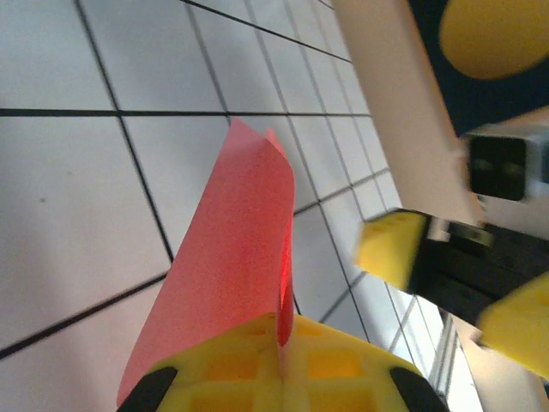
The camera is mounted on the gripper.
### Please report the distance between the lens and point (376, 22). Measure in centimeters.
It's roughly 62.0 centimeters from the lens.

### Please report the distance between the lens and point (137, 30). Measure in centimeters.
It's roughly 23.0 centimeters from the lens.

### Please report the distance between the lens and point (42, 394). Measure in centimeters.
It's roughly 13.8 centimeters from the lens.

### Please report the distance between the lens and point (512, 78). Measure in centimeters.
It's roughly 54.0 centimeters from the lens.

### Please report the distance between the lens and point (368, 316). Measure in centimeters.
It's roughly 38.7 centimeters from the lens.

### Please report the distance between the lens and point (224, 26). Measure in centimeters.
It's roughly 31.4 centimeters from the lens.

